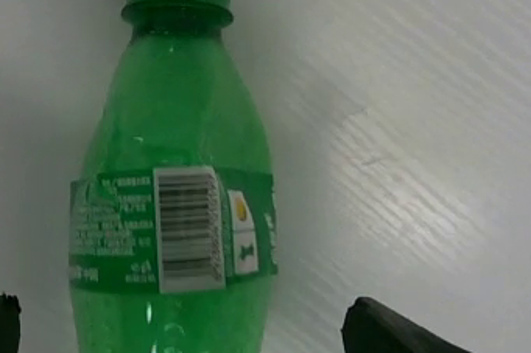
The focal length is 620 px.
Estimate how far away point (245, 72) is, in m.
0.196
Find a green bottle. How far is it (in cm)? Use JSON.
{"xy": [173, 244], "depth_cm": 15.0}
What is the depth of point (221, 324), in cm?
15.8
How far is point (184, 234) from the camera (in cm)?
15.0
